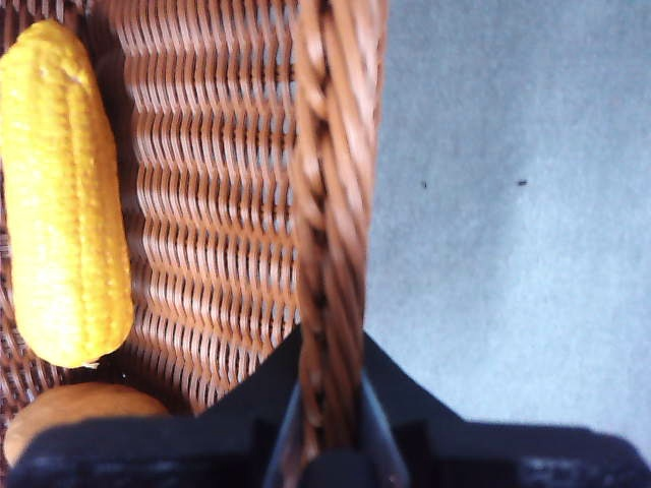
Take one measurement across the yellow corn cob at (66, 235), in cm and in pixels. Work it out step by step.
Physical span ≈ 13.7 cm
Edges: (47, 20), (79, 365)
Span in the image = √((79 − 47)² + (365 − 20)²) = 346 px
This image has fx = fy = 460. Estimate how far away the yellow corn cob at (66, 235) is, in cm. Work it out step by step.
Distance from the camera = focal length × physical span ÷ span in the image = 460 × 13.7 ÷ 346 = 18.2 cm
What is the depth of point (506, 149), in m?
0.257
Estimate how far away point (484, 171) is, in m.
0.260
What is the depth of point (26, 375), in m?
0.223
